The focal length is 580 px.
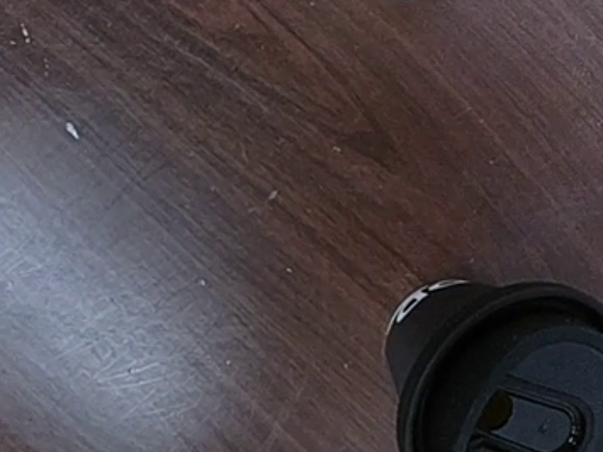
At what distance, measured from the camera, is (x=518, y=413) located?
0.536 feet

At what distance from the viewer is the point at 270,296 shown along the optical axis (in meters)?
0.280

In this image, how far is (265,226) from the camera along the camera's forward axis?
0.913 ft

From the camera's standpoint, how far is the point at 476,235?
28.3 cm

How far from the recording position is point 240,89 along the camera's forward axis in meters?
0.274

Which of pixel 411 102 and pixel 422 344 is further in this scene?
pixel 411 102

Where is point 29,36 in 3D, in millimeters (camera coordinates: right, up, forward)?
(-140, 101, 268)

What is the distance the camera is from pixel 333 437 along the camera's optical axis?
285mm

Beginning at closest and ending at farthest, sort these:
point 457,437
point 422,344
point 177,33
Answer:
point 457,437 < point 422,344 < point 177,33

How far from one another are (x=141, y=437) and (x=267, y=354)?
0.268ft

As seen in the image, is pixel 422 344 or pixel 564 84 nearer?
pixel 422 344

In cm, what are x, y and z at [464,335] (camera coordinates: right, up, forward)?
(5.1, -3.3, 17.1)

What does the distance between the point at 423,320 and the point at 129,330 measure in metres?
0.146

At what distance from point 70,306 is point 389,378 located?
167 millimetres

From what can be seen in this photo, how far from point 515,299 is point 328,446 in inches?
6.11

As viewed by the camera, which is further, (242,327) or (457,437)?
(242,327)

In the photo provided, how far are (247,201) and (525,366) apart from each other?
158mm

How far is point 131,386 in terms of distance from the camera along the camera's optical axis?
27.9 centimetres

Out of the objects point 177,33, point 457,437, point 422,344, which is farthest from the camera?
point 177,33

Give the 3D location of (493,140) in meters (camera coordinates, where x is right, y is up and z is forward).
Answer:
(0.098, 0.044, 0.281)

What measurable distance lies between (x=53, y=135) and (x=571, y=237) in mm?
274

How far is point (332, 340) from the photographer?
28.2cm

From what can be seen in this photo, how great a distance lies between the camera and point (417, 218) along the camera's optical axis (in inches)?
11.06
